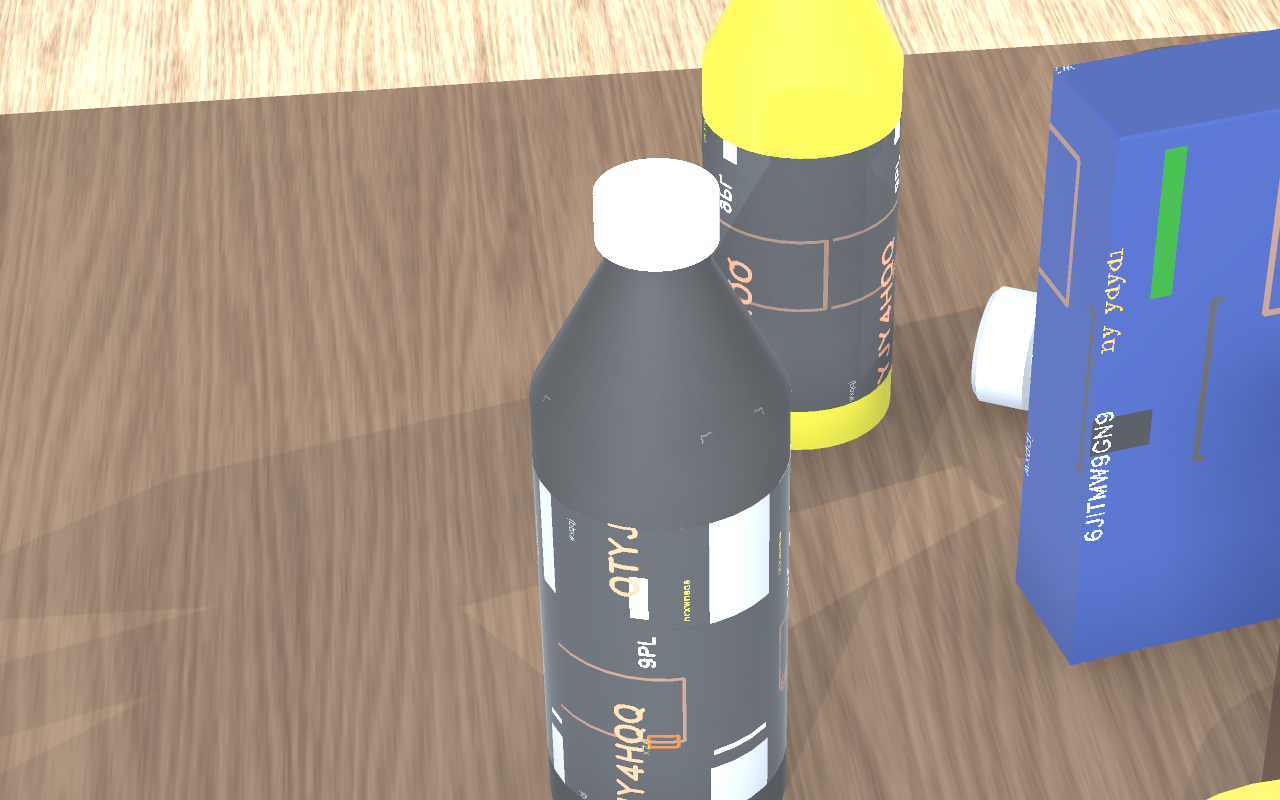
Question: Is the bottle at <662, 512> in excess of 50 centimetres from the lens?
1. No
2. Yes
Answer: 2.

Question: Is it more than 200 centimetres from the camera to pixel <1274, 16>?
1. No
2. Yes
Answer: 2.

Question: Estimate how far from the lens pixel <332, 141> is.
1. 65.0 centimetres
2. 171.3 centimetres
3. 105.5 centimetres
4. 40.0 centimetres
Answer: 3.

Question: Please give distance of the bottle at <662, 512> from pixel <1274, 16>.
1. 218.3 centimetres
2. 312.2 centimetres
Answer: 1.

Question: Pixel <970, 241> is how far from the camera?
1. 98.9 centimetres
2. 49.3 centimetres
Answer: 1.

